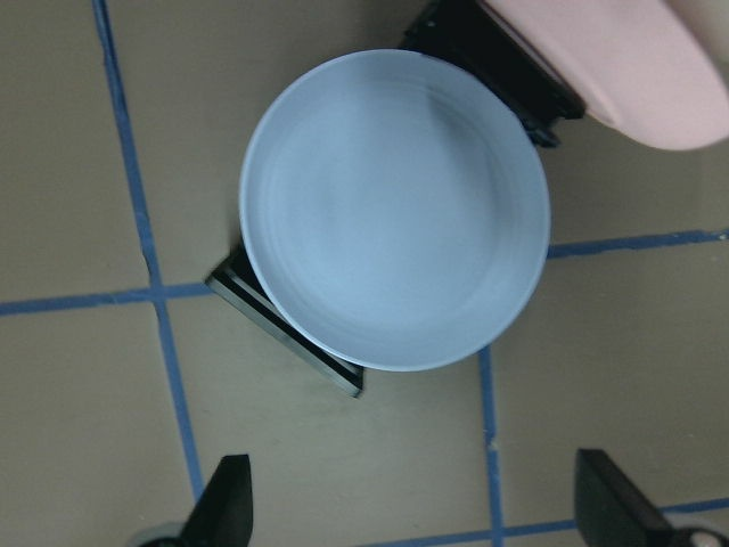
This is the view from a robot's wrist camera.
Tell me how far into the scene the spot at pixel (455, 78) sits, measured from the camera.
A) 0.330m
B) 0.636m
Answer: A
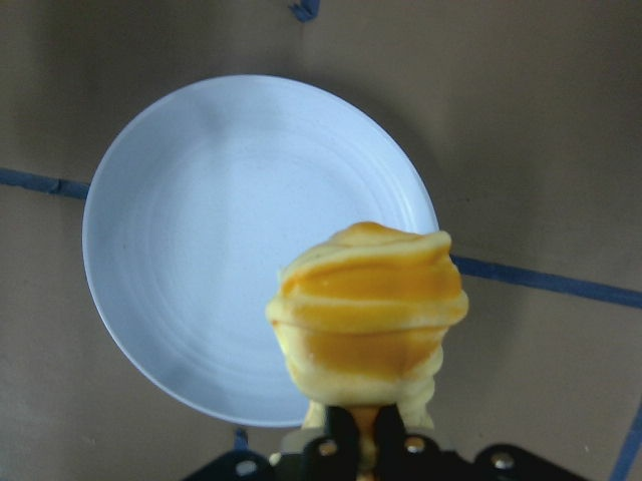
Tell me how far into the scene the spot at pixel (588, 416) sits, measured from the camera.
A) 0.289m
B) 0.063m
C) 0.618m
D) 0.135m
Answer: A
